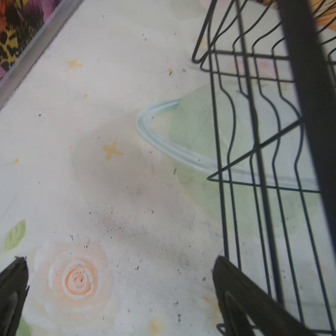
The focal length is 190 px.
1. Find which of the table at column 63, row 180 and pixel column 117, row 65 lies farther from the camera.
Pixel column 117, row 65 sits farther back.
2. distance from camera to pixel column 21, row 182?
The depth is 18.1 cm.
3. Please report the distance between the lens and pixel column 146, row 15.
Estimated at 29.7 cm.
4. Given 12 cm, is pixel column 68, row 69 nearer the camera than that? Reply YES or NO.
NO
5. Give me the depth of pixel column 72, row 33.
It's roughly 25.4 cm from the lens.
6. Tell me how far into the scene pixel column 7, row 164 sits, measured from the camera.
It's 18.1 cm away.
